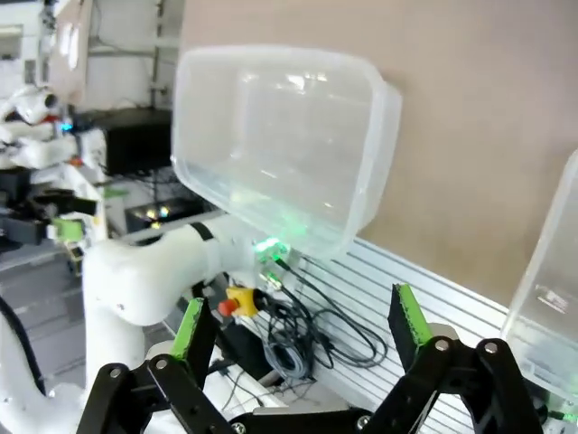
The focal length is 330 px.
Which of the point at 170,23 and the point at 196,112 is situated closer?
the point at 196,112

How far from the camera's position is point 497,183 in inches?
11.25

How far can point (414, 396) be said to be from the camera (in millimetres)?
75

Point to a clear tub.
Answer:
[281, 145]

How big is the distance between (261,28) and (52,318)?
4.24 meters

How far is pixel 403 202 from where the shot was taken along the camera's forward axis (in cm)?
36.5

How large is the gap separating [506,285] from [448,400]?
0.37m

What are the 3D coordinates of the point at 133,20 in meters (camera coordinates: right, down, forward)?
(-1.241, -1.616, 2.041)

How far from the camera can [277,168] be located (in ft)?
1.59

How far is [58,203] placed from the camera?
370mm

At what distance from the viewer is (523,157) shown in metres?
0.26

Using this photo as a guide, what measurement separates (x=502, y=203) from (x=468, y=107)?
105 millimetres

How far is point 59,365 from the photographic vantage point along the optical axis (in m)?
2.66

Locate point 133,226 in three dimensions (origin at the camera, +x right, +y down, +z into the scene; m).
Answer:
(-1.092, 0.016, 2.120)

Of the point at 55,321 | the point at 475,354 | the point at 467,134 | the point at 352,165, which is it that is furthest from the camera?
the point at 55,321

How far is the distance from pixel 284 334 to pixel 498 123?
64.8 cm

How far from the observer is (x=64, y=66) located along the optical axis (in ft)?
4.12

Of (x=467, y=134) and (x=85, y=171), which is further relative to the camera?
(x=85, y=171)
